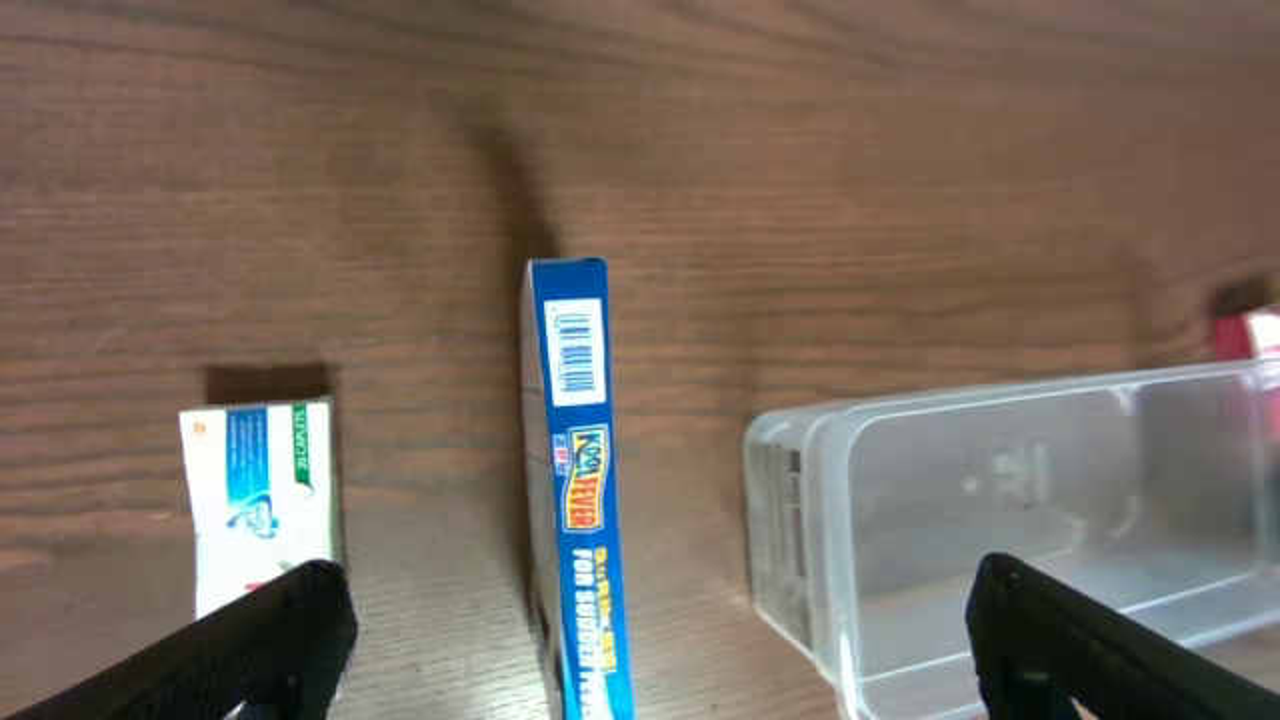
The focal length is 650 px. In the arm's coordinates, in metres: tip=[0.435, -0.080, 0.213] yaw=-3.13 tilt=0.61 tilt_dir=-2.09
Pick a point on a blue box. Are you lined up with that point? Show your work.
Blue box: pixel (571, 469)
Spot straight below the gripper: (484, 456)
Offset right in the image ≈ 0.017 m
Offset up in the image ≈ 0.005 m
Image right, in the arm's axes = (cos(yaw), sin(yaw)) = (cos(-3.13), sin(-3.13)) = (-1.000, -0.012)
Image up, in the arm's axes = (-sin(yaw), cos(yaw)) = (0.012, -1.000)
Move = offset right · image right + offset up · image up = 0.017 · (-1.000, -0.012) + 0.005 · (0.012, -1.000) = (-0.017, -0.005) m
Goal = tip + move = (0.435, -0.080) + (-0.017, -0.005) = (0.418, -0.085) m
Length of the move = √((-0.017)² + (-0.005)²) = 0.018 m
Lined up (within 0.02 m)? 0.018 < 0.02, so yes
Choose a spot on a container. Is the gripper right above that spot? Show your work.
Container: pixel (1095, 477)
Spot straight below the gripper: (484, 456)
Offset right in the image ≈ 0.389 m
Offset up in the image ≈ -0.022 m
Image right, in the arm's axes = (cos(yaw), sin(yaw)) = (cos(-3.13), sin(-3.13)) = (-1.000, -0.012)
Image up, in the arm's axes = (-sin(yaw), cos(yaw)) = (0.012, -1.000)
Move = offset right · image right + offset up · image up = 0.389 · (-1.000, -0.012) + (-0.022) · (0.012, -1.000) = (-0.389, 0.017) m
Goal = tip + move = (0.435, -0.080) + (-0.389, 0.017) = (0.046, -0.063) m
Length of the move = √((-0.389)² + 0.017²) = 0.389 m
Lined up (within 0.02 m)? 0.389 ≥ 0.02, so no
